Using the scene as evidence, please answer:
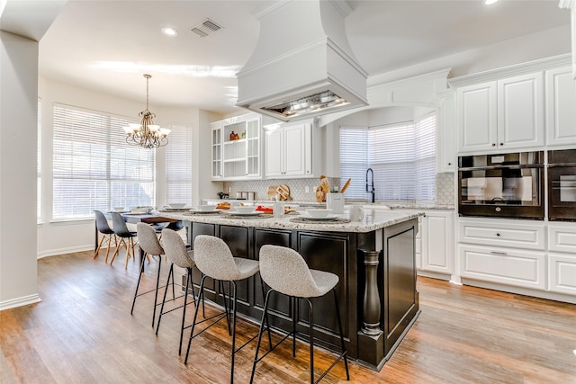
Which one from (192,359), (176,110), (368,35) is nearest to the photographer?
(192,359)

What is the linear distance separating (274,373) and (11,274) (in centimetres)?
294

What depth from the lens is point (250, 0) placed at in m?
2.73

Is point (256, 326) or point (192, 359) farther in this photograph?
point (256, 326)

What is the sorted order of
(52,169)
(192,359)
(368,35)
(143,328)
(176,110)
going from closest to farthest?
(192,359), (143,328), (368,35), (52,169), (176,110)

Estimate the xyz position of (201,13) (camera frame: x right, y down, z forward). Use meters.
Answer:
(-0.90, -1.86, 2.97)

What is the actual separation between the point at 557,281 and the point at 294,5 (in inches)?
149

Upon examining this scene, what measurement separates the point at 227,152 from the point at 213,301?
4.26 m

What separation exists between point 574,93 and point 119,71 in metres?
5.79

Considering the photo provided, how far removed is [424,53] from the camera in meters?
3.81

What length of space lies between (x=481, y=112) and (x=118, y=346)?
14.1ft

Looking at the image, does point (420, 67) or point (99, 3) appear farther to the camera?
point (420, 67)

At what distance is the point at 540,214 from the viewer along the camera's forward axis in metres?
3.02

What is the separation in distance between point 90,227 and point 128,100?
104 inches

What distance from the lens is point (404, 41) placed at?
352 cm

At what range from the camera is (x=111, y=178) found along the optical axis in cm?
572

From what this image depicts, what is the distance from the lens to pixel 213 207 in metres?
2.88

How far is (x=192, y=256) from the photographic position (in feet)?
8.00

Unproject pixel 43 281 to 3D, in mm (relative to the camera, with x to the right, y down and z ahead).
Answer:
(-3104, 1132, 3633)

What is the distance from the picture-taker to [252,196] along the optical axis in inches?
249

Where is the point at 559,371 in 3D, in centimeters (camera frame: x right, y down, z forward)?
(175, 116, 184)

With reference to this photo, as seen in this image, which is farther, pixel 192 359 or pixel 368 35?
pixel 368 35

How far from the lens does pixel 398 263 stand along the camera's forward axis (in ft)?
7.39
